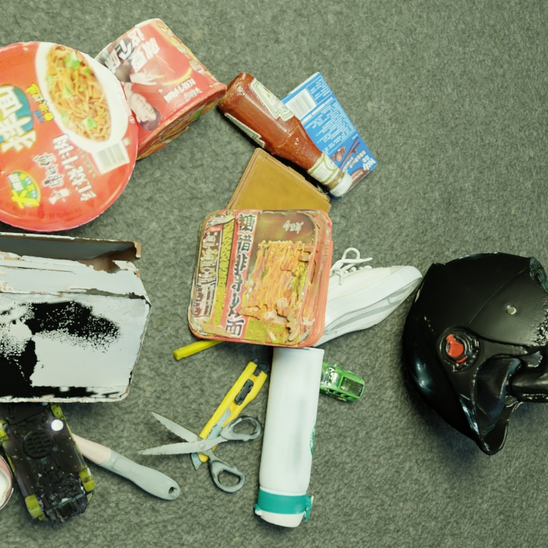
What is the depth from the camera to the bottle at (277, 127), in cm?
91.6
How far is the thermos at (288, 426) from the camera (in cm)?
89.3
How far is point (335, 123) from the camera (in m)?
0.96
